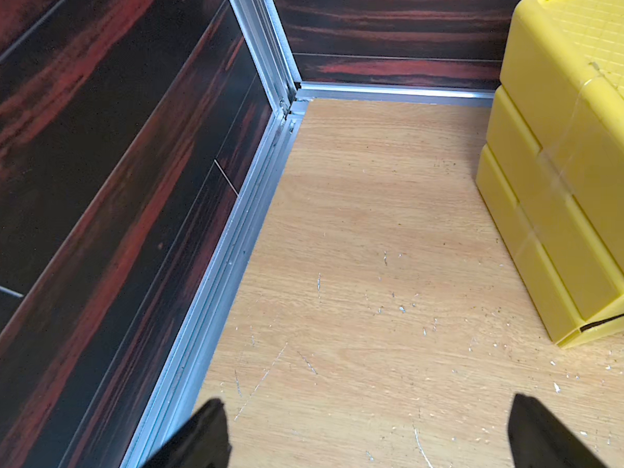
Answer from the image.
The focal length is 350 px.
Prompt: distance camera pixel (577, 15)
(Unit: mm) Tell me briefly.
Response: From where the picture was taken, pixel (577, 15) is about 223 mm away.

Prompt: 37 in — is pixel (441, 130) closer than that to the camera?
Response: yes

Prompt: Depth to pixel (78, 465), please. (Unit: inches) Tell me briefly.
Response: The depth of pixel (78, 465) is 15.0 in.

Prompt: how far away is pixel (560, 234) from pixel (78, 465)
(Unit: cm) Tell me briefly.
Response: The straight-line distance between pixel (78, 465) and pixel (560, 234) is 48.7 cm.

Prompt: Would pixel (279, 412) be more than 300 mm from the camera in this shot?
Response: yes

